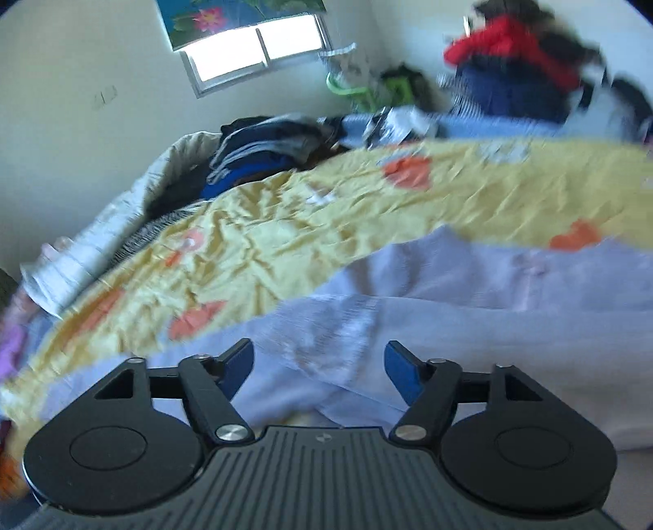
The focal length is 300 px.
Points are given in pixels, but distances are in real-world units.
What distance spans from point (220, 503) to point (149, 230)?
85.4cm

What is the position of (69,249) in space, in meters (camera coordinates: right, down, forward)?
(-0.877, -0.080, 0.784)

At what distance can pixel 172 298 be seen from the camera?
0.366m

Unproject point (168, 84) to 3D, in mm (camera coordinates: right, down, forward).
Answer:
(-961, -1179, 1456)

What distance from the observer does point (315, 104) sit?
1988 millimetres

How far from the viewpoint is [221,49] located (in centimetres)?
154.3

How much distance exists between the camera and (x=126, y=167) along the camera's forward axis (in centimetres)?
152.1

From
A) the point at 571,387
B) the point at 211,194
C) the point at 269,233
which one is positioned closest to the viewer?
the point at 571,387

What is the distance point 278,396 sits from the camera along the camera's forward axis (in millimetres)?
203

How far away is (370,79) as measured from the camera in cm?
174.9

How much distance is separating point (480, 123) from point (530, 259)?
50.6cm

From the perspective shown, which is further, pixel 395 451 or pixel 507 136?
pixel 507 136

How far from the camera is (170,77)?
1.443 m

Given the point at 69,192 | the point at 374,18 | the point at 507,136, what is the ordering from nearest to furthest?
the point at 507,136 → the point at 69,192 → the point at 374,18

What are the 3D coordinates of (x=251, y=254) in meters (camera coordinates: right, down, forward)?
(-0.092, -0.024, 0.389)

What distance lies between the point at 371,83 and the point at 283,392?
2.085 metres

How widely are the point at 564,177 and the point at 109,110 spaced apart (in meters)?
2.113

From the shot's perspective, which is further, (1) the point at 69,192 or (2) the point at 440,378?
(1) the point at 69,192

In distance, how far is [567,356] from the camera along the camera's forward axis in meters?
0.154

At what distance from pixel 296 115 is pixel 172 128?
1350mm

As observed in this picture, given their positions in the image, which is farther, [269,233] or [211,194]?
[211,194]

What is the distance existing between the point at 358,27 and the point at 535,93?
1.749 metres

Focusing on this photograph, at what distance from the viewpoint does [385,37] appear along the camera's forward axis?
2.002 metres
